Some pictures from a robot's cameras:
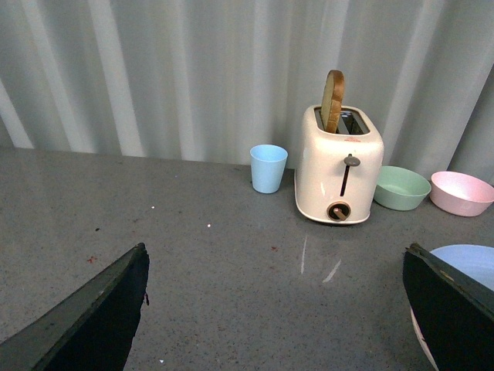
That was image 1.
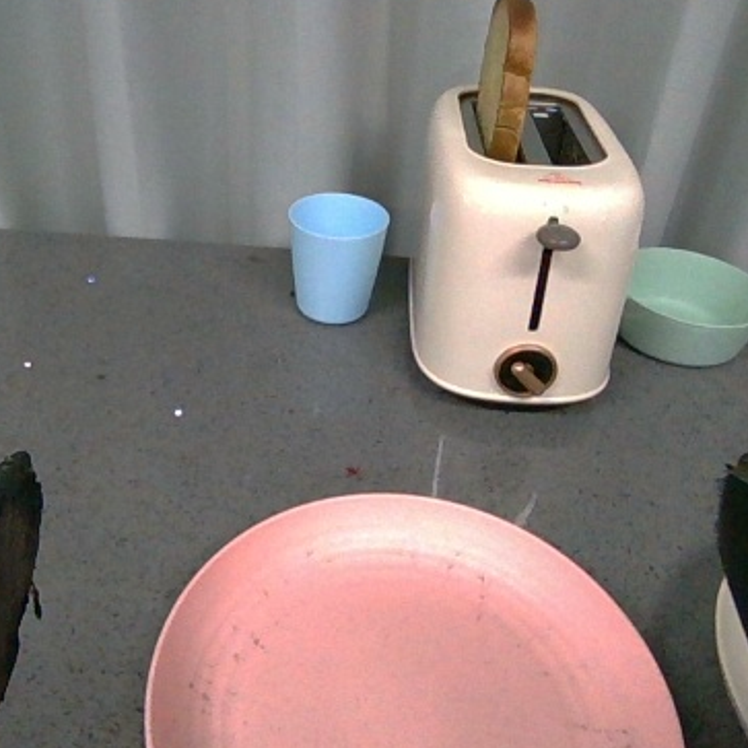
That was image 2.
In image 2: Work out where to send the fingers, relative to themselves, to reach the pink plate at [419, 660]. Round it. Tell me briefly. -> 5 cm right, 28 cm down and 18 cm forward, relative to the hand.
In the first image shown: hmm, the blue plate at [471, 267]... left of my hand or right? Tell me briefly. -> I'd say right.
